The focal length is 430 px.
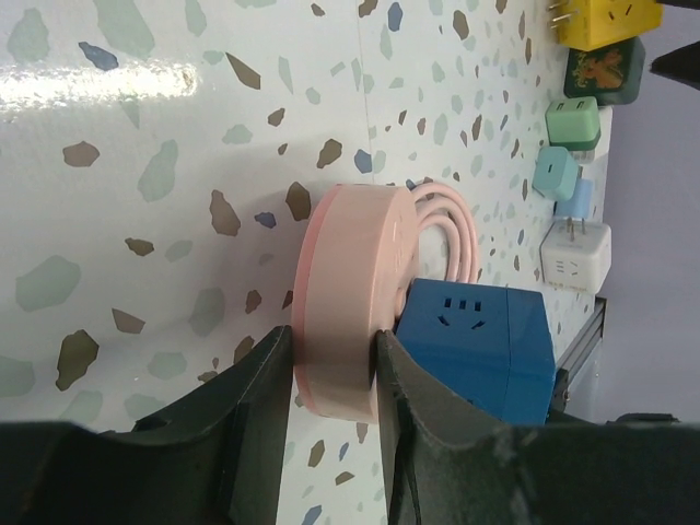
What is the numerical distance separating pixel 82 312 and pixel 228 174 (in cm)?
7.4

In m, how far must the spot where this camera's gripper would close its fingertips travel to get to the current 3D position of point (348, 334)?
0.010

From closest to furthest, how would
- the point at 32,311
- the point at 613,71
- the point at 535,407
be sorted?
the point at 32,311
the point at 535,407
the point at 613,71

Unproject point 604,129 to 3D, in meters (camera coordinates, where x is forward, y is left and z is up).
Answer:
(0.451, -0.264, 0.146)

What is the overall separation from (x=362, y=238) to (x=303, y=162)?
7.5cm

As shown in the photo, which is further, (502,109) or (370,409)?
(502,109)

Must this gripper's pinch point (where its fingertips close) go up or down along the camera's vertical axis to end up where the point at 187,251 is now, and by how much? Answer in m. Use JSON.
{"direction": "up", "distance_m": 0.030}

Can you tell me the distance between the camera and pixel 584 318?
65.4 centimetres

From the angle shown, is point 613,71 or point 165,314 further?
point 613,71

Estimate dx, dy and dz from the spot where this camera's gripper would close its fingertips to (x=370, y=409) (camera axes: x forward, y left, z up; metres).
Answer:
(0.003, -0.013, -0.027)

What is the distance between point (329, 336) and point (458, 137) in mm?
213

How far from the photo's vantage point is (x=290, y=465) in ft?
0.756

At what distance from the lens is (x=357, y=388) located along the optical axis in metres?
0.146

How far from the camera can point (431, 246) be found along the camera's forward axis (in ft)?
0.978

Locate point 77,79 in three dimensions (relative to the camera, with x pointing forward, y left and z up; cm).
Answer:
(13.2, 8.7, 5.8)

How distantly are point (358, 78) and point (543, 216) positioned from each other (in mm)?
303

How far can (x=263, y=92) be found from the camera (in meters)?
0.180

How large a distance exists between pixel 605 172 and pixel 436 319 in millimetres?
551

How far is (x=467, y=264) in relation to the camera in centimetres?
32.0

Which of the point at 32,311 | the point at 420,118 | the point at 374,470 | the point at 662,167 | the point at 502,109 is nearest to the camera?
the point at 32,311

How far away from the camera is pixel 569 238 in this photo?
1.463ft

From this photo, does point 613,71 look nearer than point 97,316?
No

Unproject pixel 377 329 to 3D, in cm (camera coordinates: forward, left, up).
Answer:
(15.0, -0.7, -2.2)

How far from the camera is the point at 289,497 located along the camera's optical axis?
23.5 cm

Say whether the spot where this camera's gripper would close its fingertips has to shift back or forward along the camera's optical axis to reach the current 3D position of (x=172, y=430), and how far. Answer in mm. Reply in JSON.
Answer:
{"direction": "back", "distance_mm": 82}

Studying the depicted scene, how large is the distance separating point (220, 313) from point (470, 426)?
138 mm

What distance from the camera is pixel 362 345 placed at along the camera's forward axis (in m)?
0.140
